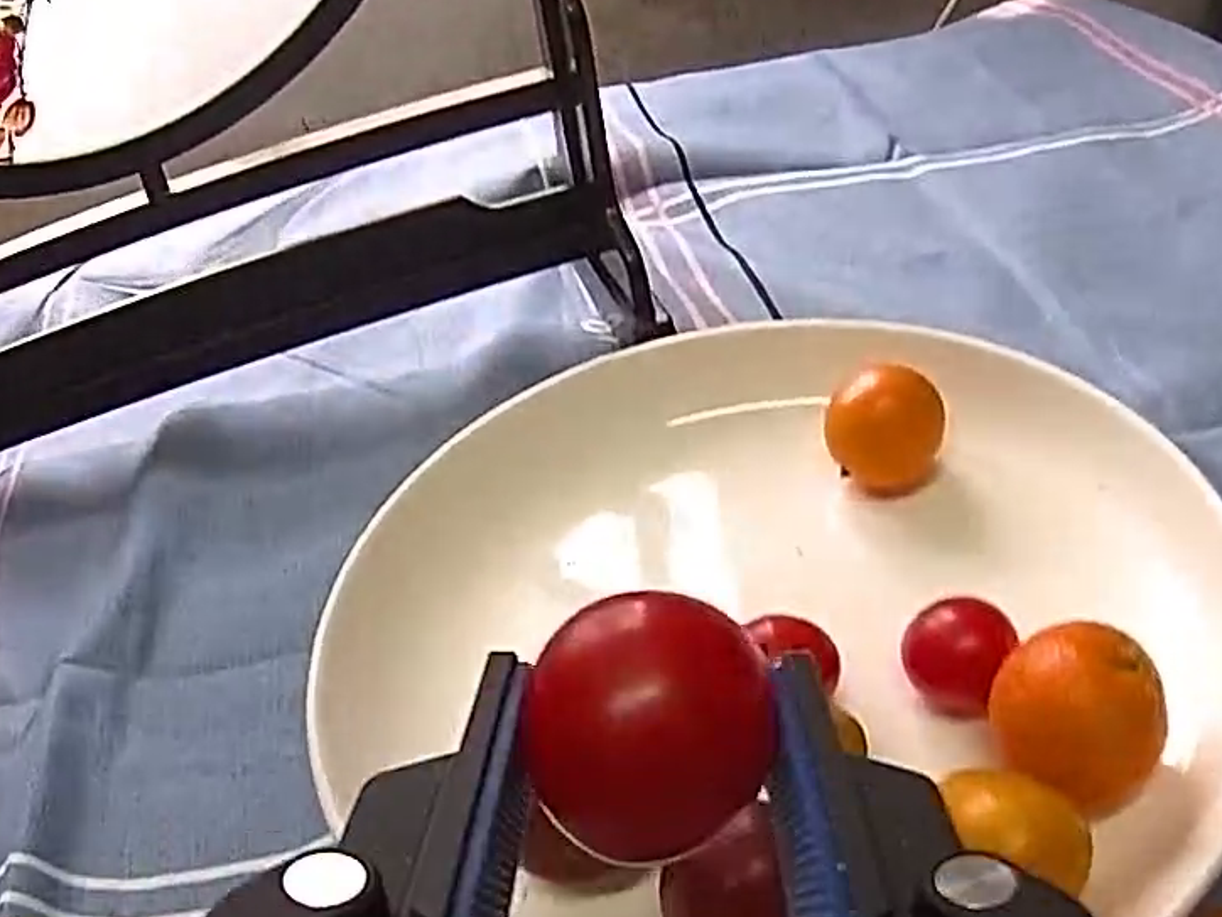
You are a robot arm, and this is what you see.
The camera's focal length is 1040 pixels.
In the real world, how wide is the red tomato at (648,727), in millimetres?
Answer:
27 mm
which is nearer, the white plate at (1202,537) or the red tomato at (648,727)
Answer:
The red tomato, I think.
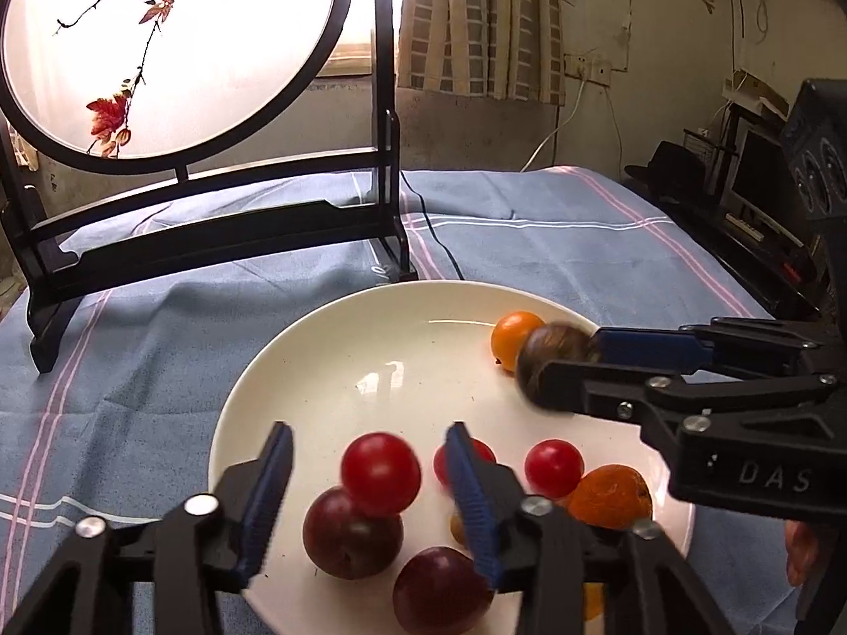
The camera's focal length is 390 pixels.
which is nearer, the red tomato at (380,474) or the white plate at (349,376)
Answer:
The red tomato, I think.
